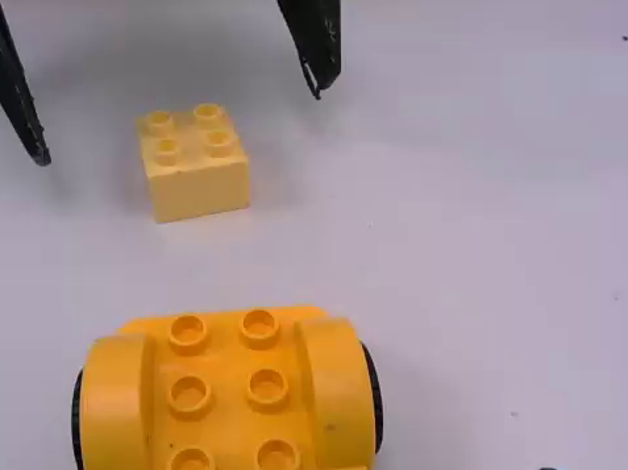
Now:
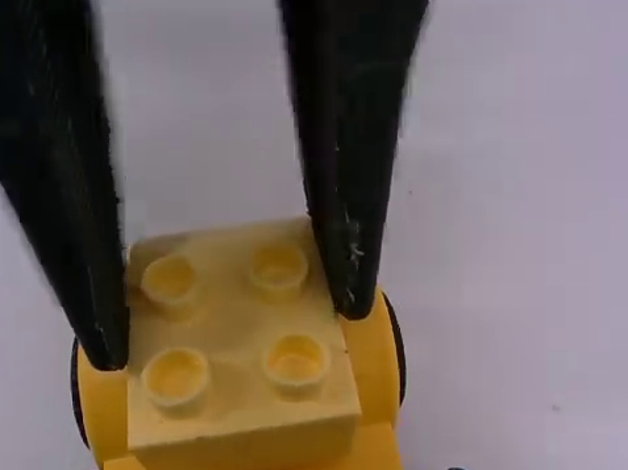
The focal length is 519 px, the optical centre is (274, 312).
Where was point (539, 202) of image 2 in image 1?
[468, 267]
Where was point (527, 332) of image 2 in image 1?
[457, 390]
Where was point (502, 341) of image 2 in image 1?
[434, 400]
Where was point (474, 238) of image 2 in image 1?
[410, 303]
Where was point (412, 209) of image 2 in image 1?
[354, 277]
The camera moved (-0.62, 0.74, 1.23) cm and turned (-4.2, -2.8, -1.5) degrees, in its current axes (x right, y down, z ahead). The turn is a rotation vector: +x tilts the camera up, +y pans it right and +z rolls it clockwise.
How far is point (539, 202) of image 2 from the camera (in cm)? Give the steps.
Same point in image 1: (468, 267)
Lens distortion: small
Without the rotation = (468, 267) rotated by (4.2, 2.8, 1.5) degrees = (501, 233)
Disparity in x = 501 - 539 = -38 px
Pixels from centre = 501 - 274 = 227 px
Depth = (focal length * move right - pixels from centre * move ahead) / disparity = (519 * (-0.62) - 227 * 1.23) / (-38) = (-321.78 - 279.21) / (-38) = -600.99 / (-38) = 15.8 cm
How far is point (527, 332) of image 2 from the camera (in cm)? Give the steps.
Same point in image 1: (457, 390)
Lens distortion: small
Without the rotation = (457, 390) rotated by (4.2, 2.8, 1.5) degrees = (483, 358)
Disparity in x = 483 - 527 = -44 px
Pixels from centre = 483 - 274 = 209 px
Depth = (focal length * move right - pixels from centre * move ahead) / disparity = (519 * (-0.62) - 209 * 1.23) / (-44) = (-321.78 - 257.07) / (-44) = -578.85 / (-44) = 13.2 cm
